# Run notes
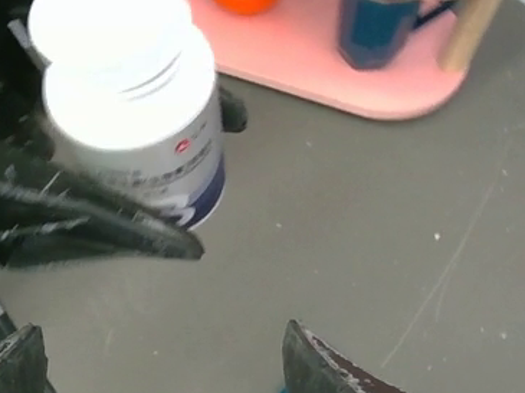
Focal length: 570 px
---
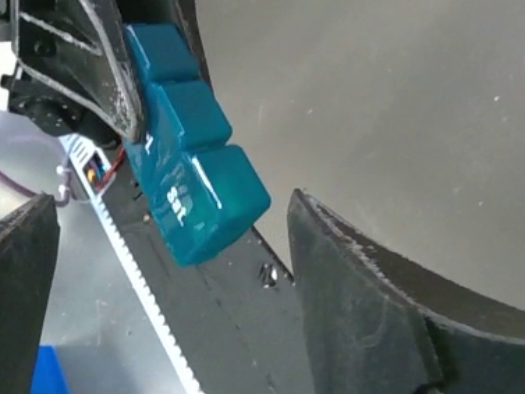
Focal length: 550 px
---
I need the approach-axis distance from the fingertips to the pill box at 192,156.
0.026 m.
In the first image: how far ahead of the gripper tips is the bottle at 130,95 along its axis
0.046 m.
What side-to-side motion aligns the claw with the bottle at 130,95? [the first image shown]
Left by 0.009 m.
